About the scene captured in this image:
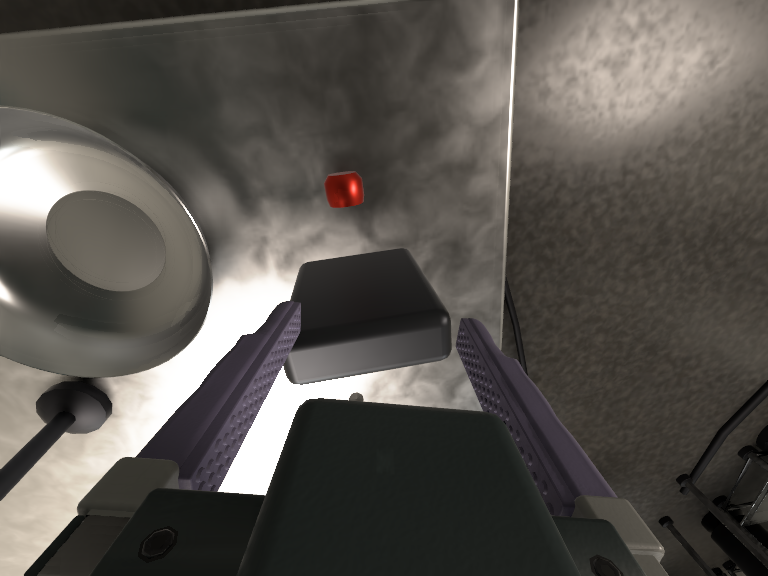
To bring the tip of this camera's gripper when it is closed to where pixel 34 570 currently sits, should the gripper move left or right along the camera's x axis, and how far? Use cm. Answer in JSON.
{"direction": "left", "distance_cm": 5.1}

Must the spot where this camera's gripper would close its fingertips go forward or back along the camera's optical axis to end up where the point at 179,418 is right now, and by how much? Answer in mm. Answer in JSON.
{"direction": "back", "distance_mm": 85}

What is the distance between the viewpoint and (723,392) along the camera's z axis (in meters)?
2.135

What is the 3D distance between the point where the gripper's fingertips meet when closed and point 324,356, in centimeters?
10.0

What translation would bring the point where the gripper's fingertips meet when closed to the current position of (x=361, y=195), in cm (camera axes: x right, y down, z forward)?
(-2.3, -12.3, 20.0)

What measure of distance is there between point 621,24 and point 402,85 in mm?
1341

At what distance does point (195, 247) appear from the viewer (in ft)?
1.454

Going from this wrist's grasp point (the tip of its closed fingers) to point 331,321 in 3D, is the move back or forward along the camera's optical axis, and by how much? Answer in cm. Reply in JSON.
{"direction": "forward", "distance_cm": 9.1}

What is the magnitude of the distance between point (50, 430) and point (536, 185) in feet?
5.280

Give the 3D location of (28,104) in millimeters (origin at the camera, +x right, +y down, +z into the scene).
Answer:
(-412, -213, 377)

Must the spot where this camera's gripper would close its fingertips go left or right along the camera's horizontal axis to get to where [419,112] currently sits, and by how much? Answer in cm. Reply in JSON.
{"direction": "right", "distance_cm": 4.9}

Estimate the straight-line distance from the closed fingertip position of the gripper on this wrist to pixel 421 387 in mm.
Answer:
501

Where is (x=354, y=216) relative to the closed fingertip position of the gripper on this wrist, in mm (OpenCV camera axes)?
(-41, -124, 311)

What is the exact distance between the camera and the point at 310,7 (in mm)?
374

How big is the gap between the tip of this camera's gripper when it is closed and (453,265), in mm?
386

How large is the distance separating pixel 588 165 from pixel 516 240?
1.370 feet

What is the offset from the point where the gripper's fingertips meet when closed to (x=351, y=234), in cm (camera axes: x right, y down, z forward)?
(-4.7, -9.9, 32.1)

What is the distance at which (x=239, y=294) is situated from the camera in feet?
1.660

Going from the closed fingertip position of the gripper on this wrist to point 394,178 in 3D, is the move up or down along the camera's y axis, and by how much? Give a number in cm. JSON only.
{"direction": "up", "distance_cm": 17.5}

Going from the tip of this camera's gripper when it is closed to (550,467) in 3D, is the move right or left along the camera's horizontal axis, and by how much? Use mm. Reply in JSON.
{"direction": "right", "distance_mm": 44}
